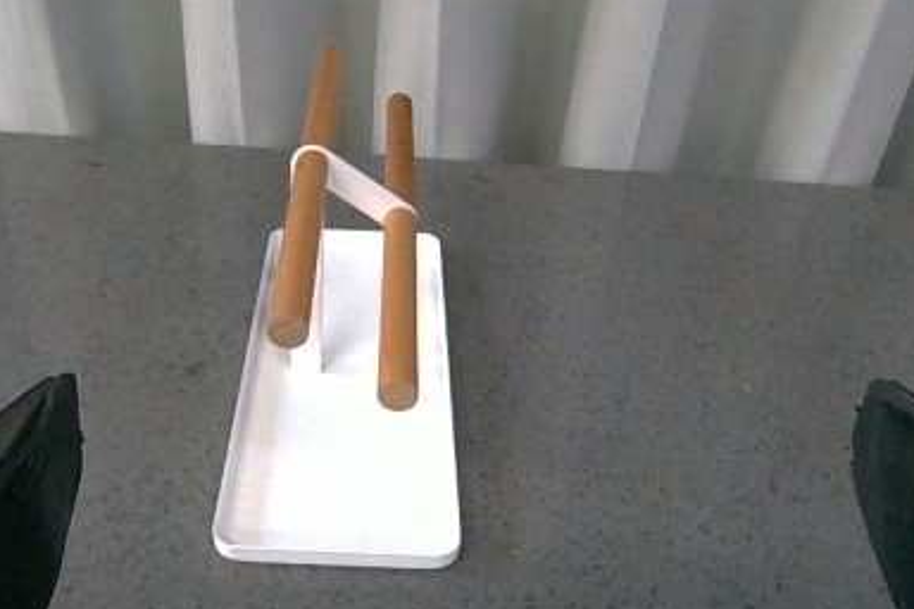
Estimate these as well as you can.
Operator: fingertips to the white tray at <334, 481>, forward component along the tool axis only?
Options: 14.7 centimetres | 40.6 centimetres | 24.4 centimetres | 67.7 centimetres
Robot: 24.4 centimetres
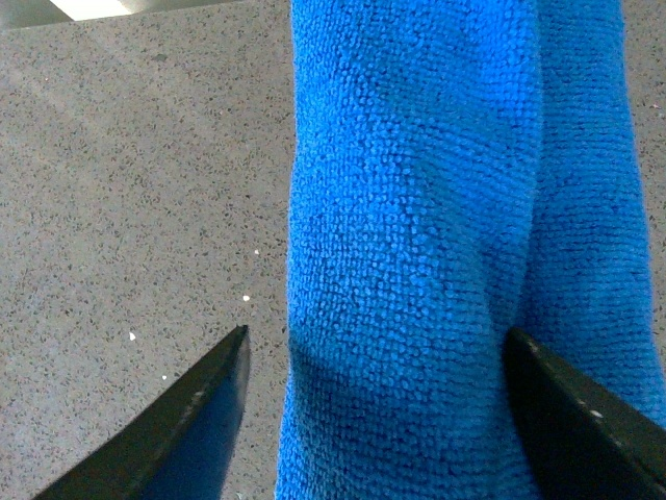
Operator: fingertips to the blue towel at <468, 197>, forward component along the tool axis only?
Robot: 0.6 centimetres.
